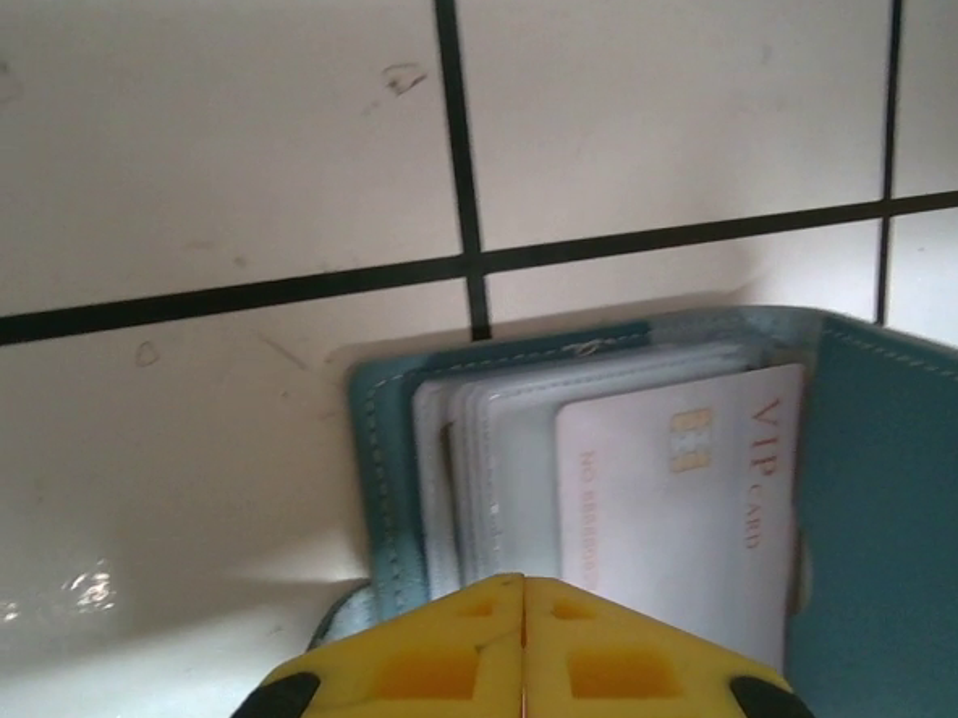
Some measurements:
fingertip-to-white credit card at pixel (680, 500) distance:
43 mm
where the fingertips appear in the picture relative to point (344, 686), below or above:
above
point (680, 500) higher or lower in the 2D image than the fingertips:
higher
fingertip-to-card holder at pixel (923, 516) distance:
69 mm
